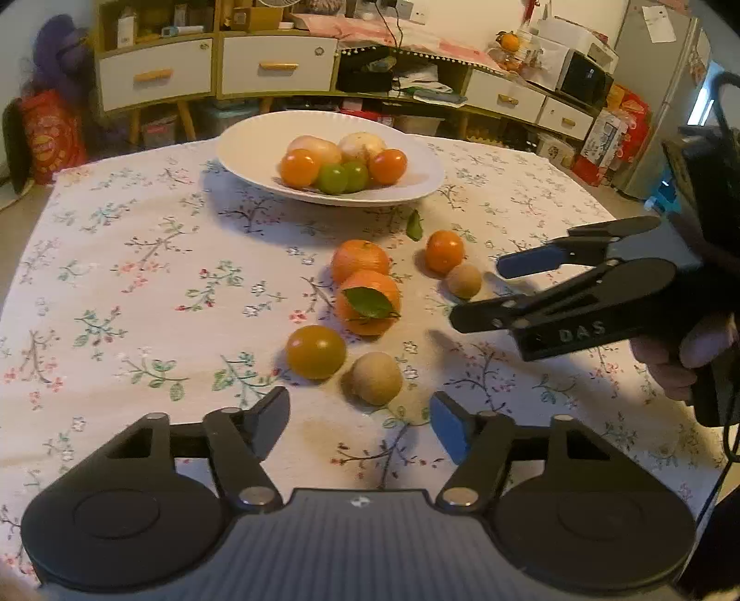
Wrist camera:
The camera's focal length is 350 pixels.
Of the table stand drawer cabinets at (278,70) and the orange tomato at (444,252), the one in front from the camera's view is the orange tomato.
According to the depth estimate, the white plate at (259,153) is 29 cm from the camera.
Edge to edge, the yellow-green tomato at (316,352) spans 3 cm.
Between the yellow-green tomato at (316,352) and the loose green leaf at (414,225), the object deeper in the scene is the loose green leaf.
